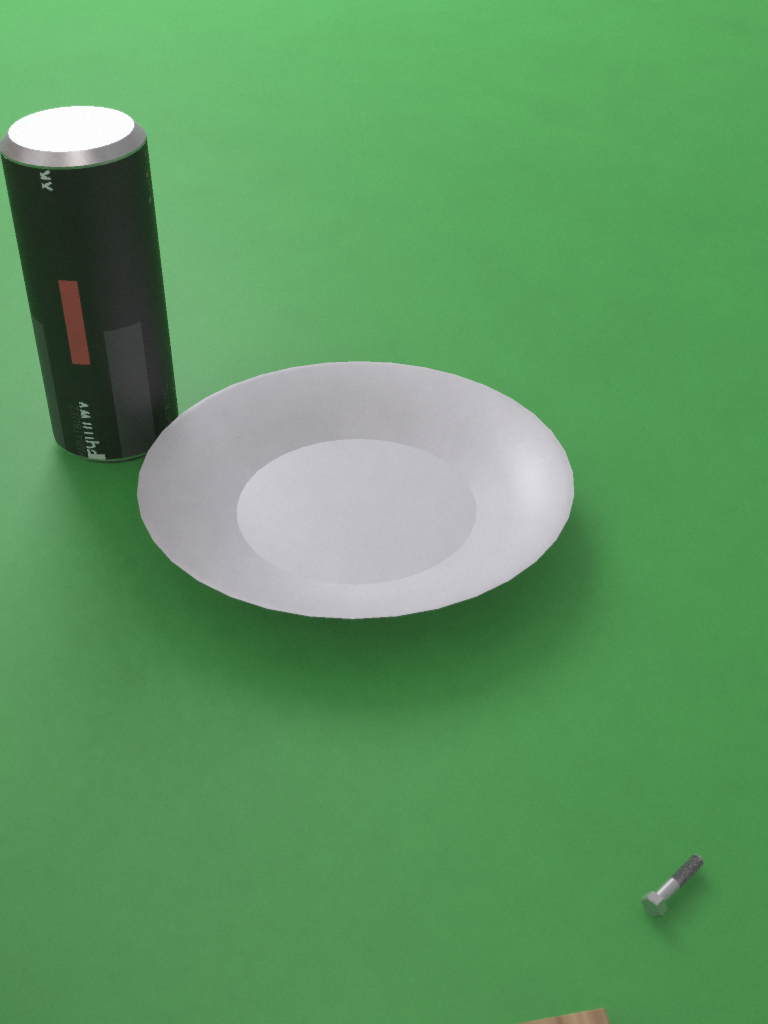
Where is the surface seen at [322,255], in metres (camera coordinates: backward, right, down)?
(-0.679, -0.033, -0.138)

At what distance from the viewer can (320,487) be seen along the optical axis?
0.51m

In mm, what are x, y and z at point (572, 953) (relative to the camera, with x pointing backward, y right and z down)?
(-343, 51, 120)

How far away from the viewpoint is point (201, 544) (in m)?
0.46

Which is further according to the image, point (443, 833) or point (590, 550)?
point (590, 550)

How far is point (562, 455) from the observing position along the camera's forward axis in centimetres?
49.5

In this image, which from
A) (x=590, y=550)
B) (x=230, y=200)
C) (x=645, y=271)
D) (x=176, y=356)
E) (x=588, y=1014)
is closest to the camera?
(x=588, y=1014)

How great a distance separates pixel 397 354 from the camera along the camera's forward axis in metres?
0.60

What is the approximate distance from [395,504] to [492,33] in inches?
24.47

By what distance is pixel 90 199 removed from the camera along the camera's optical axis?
0.45 m

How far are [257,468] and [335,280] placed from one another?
177 millimetres

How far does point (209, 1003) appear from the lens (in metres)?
0.33

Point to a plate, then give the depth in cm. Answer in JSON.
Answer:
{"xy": [355, 489], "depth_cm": 50.4}

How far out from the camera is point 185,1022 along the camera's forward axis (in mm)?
326

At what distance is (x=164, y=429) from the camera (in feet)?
1.67

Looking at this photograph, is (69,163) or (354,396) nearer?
(69,163)

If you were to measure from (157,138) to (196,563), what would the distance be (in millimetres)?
456

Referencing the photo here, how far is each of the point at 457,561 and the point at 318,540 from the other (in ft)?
0.18
